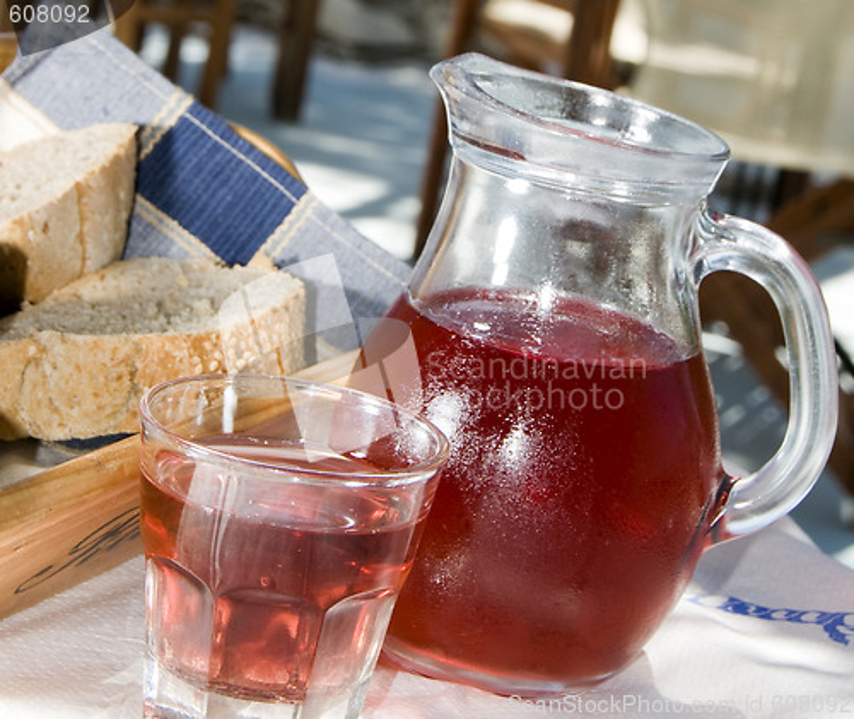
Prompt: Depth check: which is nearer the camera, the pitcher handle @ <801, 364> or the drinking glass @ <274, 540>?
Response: The drinking glass

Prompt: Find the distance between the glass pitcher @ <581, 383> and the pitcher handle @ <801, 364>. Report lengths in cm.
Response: 6.6 cm

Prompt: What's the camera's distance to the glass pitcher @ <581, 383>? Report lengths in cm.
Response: 49.7 cm

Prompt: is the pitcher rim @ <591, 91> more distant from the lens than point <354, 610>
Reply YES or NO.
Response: YES

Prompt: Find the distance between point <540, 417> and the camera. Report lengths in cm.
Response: 49.4 cm

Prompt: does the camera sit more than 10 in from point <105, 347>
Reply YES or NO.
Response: YES

